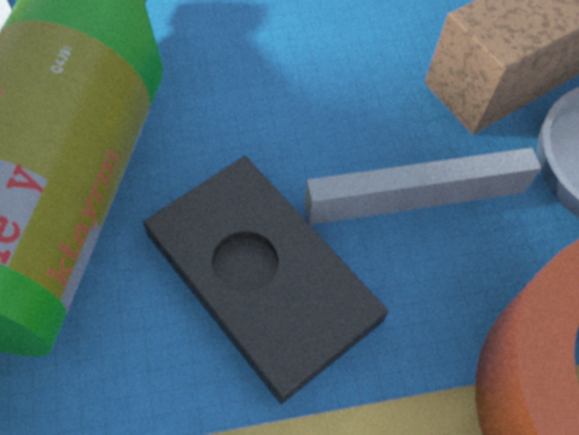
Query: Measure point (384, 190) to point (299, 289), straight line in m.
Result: 0.056
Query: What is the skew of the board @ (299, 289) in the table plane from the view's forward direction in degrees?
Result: 44
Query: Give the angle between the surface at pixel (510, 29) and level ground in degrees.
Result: 0
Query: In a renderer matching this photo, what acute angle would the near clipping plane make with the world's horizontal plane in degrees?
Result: 28
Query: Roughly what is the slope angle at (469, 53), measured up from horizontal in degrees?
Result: 90
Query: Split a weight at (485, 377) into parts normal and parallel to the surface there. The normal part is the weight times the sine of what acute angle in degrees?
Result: 0
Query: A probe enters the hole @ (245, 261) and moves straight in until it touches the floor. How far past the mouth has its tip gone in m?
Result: 0.007
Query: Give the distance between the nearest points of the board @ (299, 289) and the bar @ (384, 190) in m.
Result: 0.005
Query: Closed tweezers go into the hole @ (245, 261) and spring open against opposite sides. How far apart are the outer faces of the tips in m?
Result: 0.027
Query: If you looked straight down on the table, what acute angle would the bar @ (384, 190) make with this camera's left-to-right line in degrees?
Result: 11
